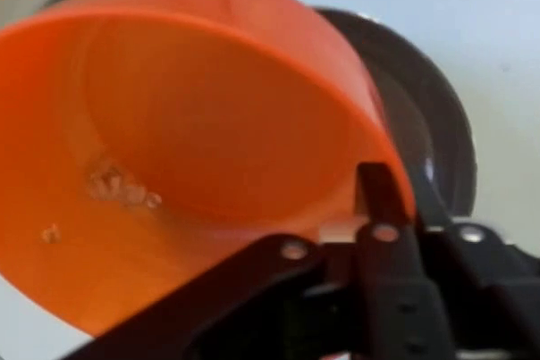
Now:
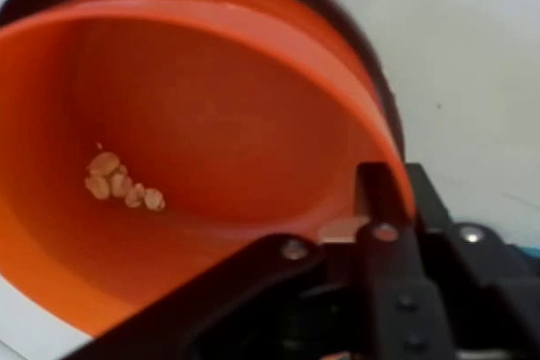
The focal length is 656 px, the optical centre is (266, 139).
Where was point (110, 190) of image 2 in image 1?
moved
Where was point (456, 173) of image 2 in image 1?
hidden
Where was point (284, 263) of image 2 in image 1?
on the gripper
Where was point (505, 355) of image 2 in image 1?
on the gripper
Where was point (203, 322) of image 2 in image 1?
on the gripper
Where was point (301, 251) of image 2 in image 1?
on the gripper
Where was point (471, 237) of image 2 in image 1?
on the gripper
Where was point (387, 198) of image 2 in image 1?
on the gripper
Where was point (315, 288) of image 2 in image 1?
on the gripper
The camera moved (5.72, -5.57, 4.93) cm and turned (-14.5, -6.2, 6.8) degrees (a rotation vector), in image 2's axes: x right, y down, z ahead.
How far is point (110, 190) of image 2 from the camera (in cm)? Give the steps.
In image 1: it moved, so can't triangulate
Estimated depth ≈ 21.4 cm
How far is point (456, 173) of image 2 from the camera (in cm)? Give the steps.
In image 1: hidden, so can't triangulate
Estimated depth ≈ 23.1 cm
